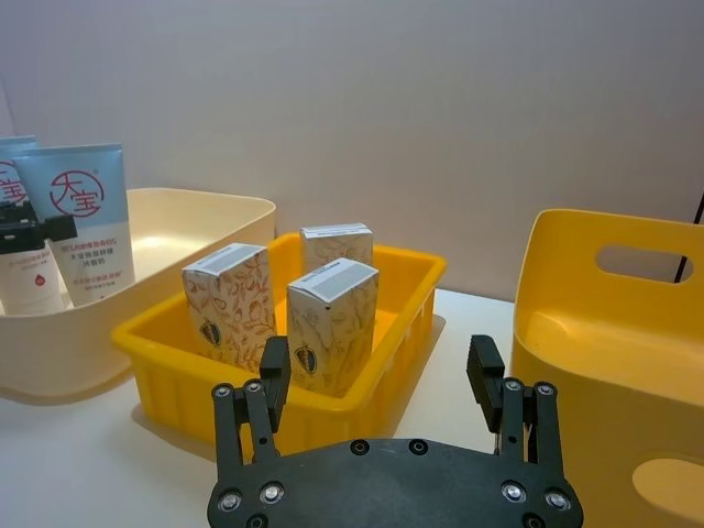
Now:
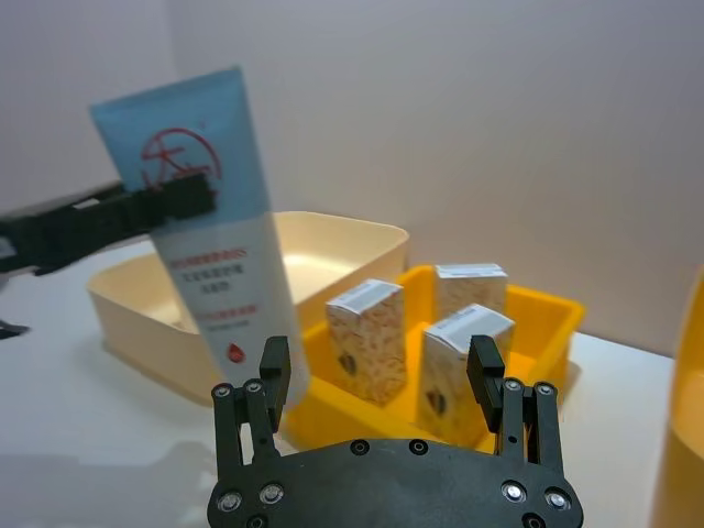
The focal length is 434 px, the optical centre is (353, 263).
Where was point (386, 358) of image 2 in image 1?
[254, 323]
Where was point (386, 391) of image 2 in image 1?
[256, 359]
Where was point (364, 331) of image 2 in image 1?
[226, 295]
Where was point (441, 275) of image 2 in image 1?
[307, 236]
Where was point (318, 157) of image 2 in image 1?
[173, 126]
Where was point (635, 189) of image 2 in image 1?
[481, 150]
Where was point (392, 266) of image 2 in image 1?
[259, 237]
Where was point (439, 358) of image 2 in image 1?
[305, 311]
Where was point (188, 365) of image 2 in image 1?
[11, 358]
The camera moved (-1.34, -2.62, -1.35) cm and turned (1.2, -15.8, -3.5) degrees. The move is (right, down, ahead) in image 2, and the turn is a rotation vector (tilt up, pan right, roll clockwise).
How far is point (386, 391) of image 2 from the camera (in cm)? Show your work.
Match in image 1: (256, 359)
Lens distortion: small
Corrected for the turn = (256, 359) rotated by (-1.2, 15.8, 3.5) degrees = (371, 364)
Disparity in y = 364 - 391 = -27 px
Pixels from centre = 364 - 263 = 101 px
Depth = (focal length * move down - pixels from centre * move ahead) / disparity = (434 * (-2.62) - 101 * (-1.35)) / (-27) = (-1137.08 - (-136.35)) / (-27) = -1000.73 / (-27) = 37.1 cm
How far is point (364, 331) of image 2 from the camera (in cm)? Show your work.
Match in image 1: (226, 295)
Lens distortion: small
Corrected for the turn = (226, 295) rotated by (-1.2, 15.8, 3.5) degrees = (347, 299)
Disparity in y = 299 - 331 = -32 px
Pixels from centre = 299 - 263 = 36 px
Depth = (focal length * move down - pixels from centre * move ahead) / disparity = (434 * (-2.62) - 36 * (-1.35)) / (-32) = (-1137.08 - (-48.6)) / (-32) = -1088.48 / (-32) = 34.0 cm
